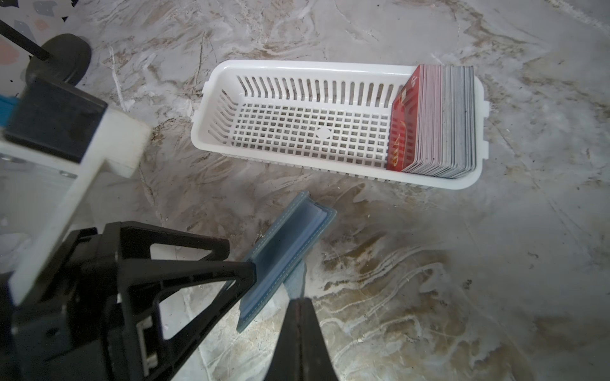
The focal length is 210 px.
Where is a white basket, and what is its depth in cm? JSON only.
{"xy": [289, 113], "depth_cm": 25.8}
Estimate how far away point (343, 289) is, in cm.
20.0
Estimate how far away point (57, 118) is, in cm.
9.2
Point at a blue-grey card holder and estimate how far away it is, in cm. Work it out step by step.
Location: (291, 246)
Edge pixels: (254, 245), (290, 274)
Size in pixels = √((290 − 254)² + (274 − 245)²) = 46 px
Real size ≈ 3.4 cm
Distance = focal length × real size / size in pixels = 210 × 3.4 / 46 = 15.5 cm
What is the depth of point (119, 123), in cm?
10.3
